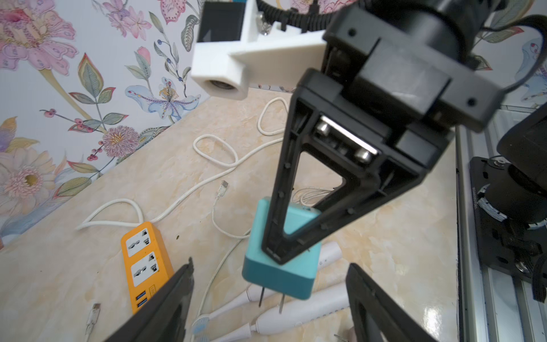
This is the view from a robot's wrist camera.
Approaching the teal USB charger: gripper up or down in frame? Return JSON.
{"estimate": "down"}
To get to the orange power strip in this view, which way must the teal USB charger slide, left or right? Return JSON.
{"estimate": "left"}
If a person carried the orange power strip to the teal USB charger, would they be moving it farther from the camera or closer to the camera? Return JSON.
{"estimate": "closer"}
